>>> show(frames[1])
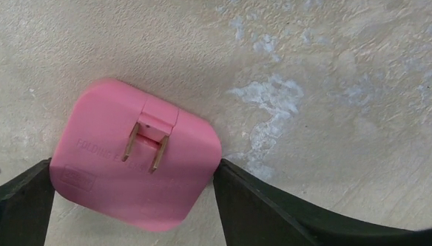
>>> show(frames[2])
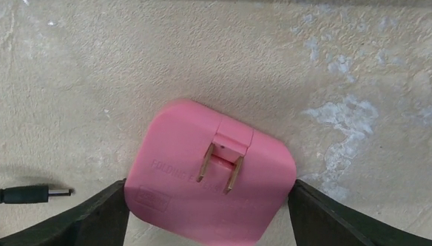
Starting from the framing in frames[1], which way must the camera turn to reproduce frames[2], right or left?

left

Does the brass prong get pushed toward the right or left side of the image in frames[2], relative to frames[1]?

right

